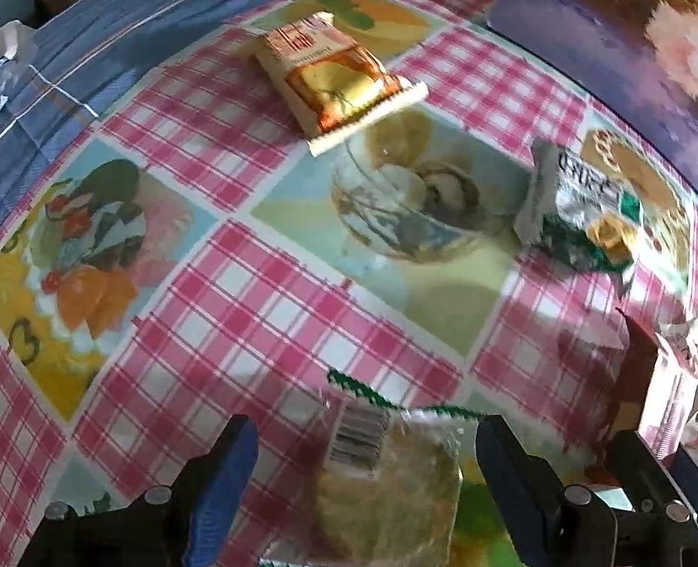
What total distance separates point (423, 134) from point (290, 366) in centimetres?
14.0

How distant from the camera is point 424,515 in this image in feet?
0.343

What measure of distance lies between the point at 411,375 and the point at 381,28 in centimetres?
24.4

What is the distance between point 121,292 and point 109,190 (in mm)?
62

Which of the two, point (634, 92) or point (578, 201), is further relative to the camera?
point (634, 92)

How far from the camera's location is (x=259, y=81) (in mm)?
199

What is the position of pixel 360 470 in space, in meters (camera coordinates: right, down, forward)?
(0.003, 0.060, 0.110)

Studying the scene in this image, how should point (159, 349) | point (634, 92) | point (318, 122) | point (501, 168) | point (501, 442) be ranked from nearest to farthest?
point (501, 442), point (159, 349), point (318, 122), point (501, 168), point (634, 92)

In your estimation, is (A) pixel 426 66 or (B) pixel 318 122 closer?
(B) pixel 318 122

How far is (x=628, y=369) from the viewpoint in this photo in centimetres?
12.7

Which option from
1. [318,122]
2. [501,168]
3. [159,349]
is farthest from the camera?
[501,168]

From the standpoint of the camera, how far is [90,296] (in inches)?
5.64

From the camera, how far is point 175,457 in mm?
123

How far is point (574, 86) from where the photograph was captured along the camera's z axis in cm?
23.9

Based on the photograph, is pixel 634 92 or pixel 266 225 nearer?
pixel 266 225

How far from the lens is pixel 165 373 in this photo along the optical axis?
135mm

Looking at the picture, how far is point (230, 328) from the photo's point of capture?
0.144 metres

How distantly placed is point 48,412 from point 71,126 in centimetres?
17.9

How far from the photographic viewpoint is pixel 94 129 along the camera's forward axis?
7.11 inches

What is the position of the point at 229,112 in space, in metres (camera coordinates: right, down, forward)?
(-0.067, -0.097, 0.188)

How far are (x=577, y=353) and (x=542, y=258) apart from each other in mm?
50

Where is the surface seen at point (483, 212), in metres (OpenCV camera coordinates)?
(0.066, -0.037, 0.176)
